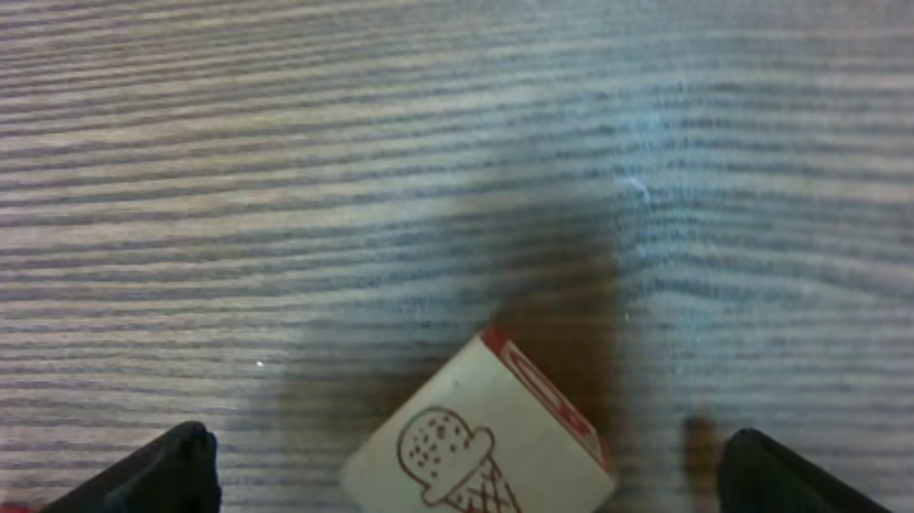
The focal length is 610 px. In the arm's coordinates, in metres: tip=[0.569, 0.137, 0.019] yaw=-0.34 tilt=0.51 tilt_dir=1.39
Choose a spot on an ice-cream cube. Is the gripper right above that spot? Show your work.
Ice-cream cube: pixel (480, 463)
Spot straight below the gripper: (482, 460)
Error right in the image ≈ 0.001 m
Error up in the image ≈ 0.003 m
Image right, in the arm's axes = (cos(yaw), sin(yaw)) = (cos(-0.34), sin(-0.34)) = (0.943, -0.333)
Image up, in the arm's axes = (-sin(yaw), cos(yaw)) = (0.333, 0.943)
Move = error right × image right + error up × image up = 0.001 × (0.943, -0.333) + 0.003 × (0.333, 0.943) = (0.002, 0.002) m
New position = tip + move = (0.569, 0.137) + (0.002, 0.002) = (0.571, 0.139) m
Length of the move = √(0.002² + 0.002²) = 0.003 m
Lined up (within 0.02 m)? 0.003 < 0.02, so yes
